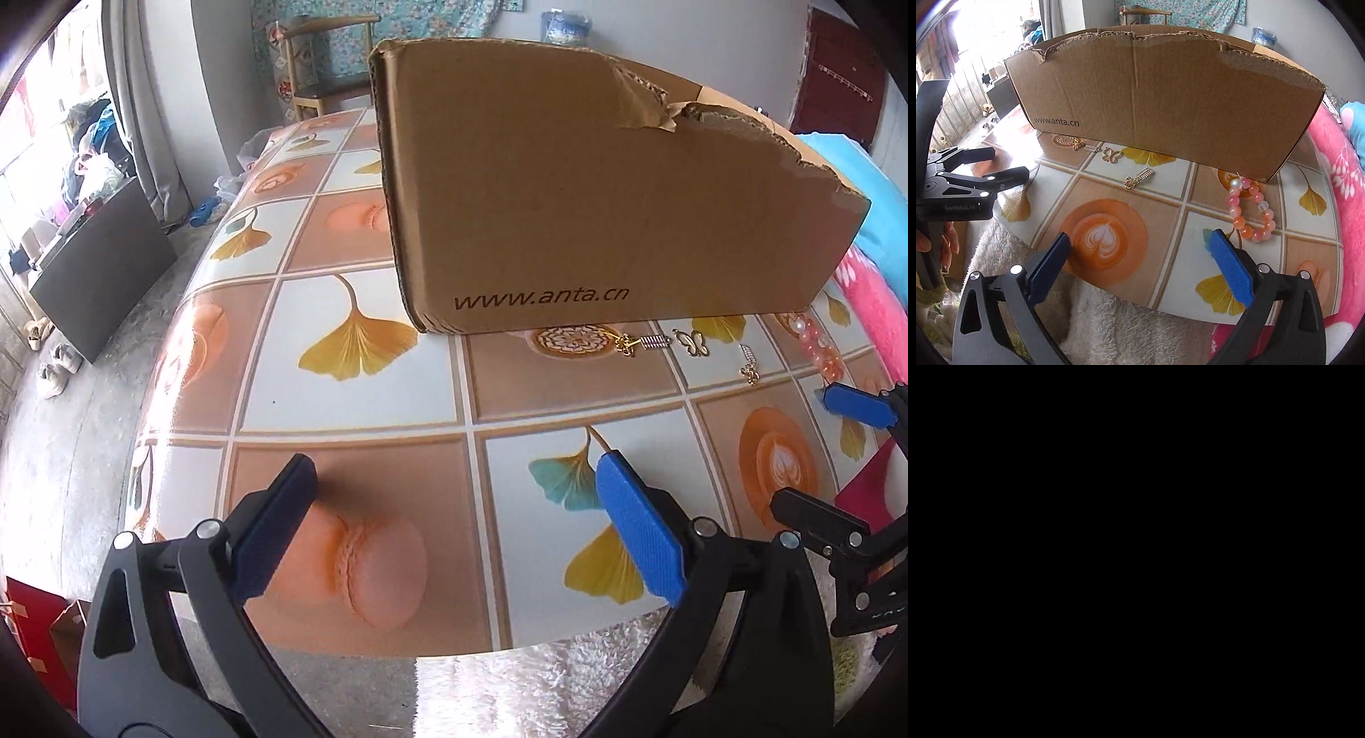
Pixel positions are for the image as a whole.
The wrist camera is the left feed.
- I'm trying to figure out how much farther back the comb-like charm at (750, 364) is than the brown cardboard box at (602, 193). Any idea in cm? Round it. Spell it out.
- four centimetres
- Distance of the spot at pixel (693, 497) relative to the butterfly charm at (691, 342) in cm? Round it. Spell it out.
- eight centimetres
- Measured from the camera, is the spot at pixel (591, 489) farther than the butterfly charm at (691, 342)? (yes/no)
- no
- Give me the direct distance from the comb-like charm at (750, 364) to the brown cardboard box at (602, 193). (in cm) Round it. Spell it out.
- thirteen centimetres
- What's the depth to the spot at pixel (634, 311) in cm? Round it. Spell it out.
- fifteen centimetres
- Of the spot at pixel (586, 108) and the spot at pixel (563, 417), which one is farther from the camera?
- the spot at pixel (563, 417)
- Along the camera's optical axis, how much farther is the spot at pixel (693, 497) than the spot at pixel (706, 147) in cm? Round it. Spell it out.
- three centimetres
